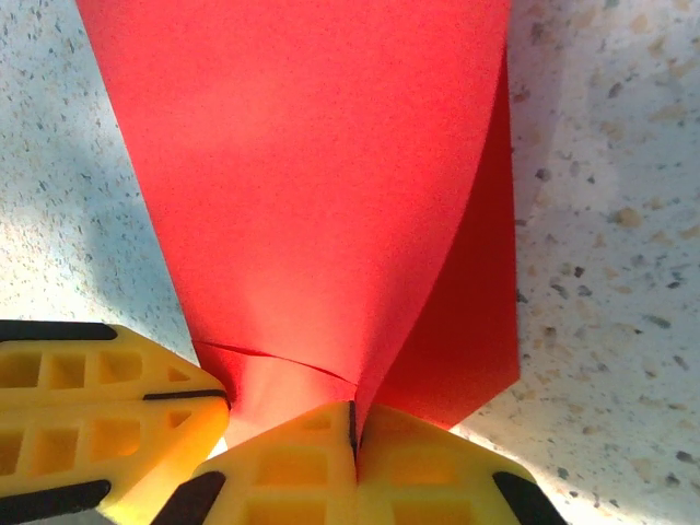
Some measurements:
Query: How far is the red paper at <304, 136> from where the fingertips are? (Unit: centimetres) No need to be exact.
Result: I'd put it at 6 cm.
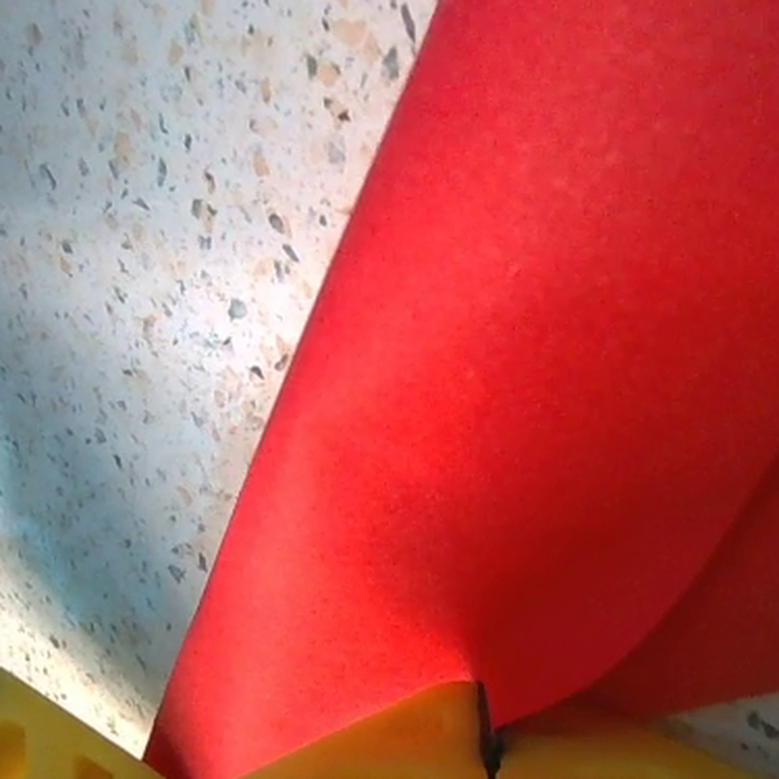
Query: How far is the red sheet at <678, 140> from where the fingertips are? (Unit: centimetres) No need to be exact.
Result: I'd put it at 7 cm.
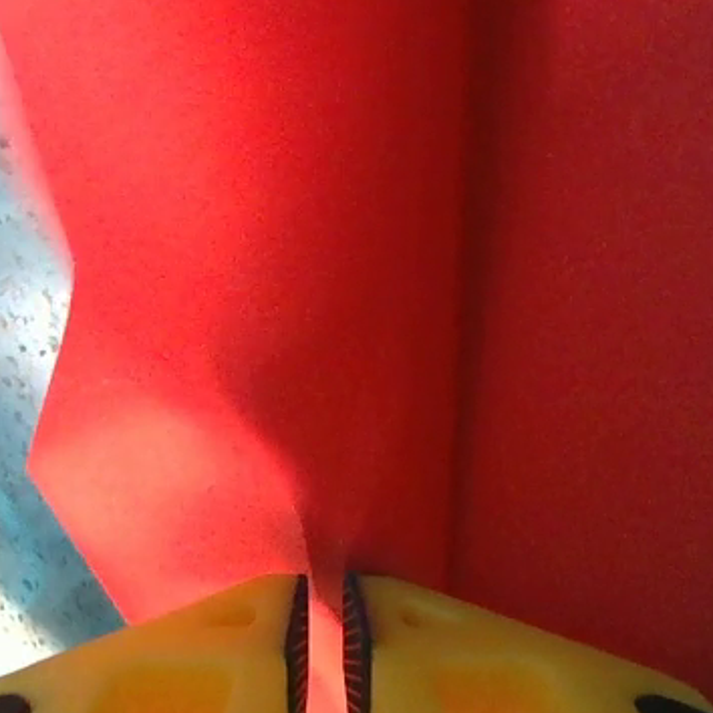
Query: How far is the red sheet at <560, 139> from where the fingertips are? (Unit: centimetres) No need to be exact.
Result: I'd put it at 6 cm.
